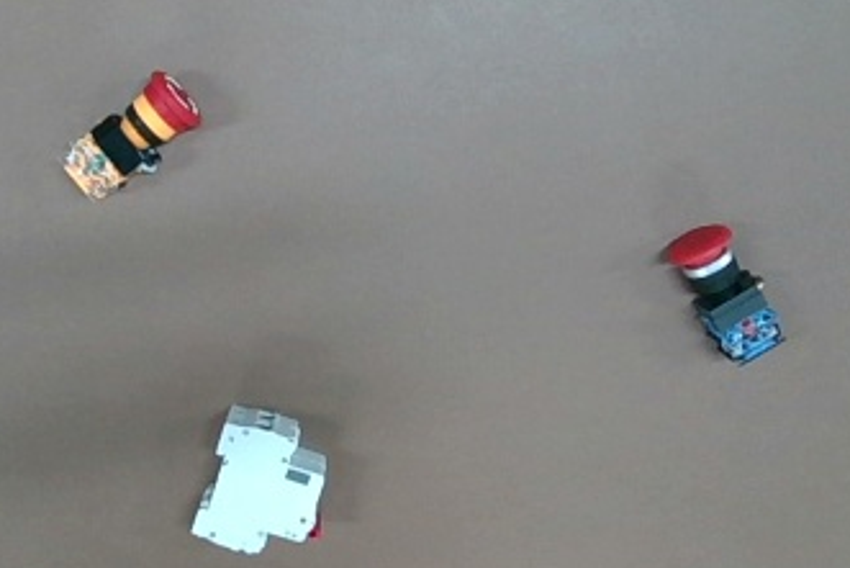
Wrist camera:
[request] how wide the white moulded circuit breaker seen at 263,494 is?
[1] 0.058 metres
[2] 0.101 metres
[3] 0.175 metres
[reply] 1
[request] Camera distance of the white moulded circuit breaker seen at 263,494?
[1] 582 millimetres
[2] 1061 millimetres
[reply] 1
